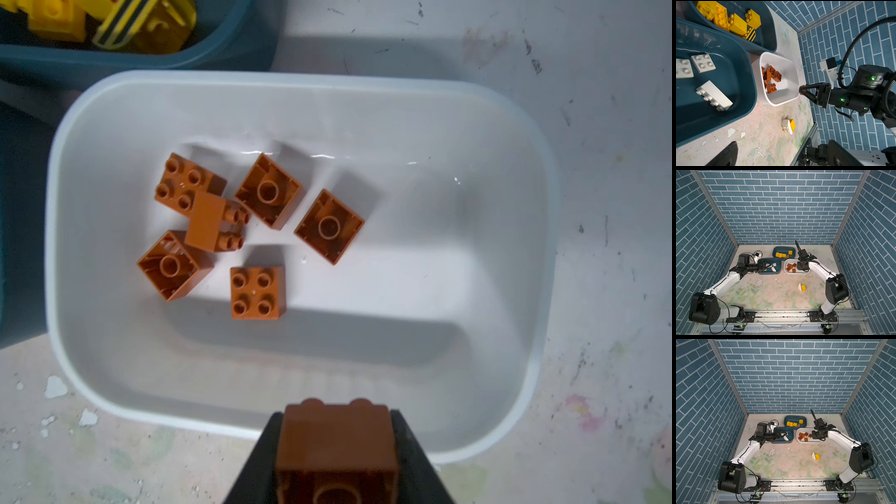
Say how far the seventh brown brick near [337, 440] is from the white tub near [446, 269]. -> ~0.145 m
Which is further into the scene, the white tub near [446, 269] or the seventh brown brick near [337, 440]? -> the white tub
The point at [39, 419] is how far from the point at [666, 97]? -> ~0.496 m
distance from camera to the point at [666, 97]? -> ~0.183 m
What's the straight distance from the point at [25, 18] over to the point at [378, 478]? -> ~0.346 m
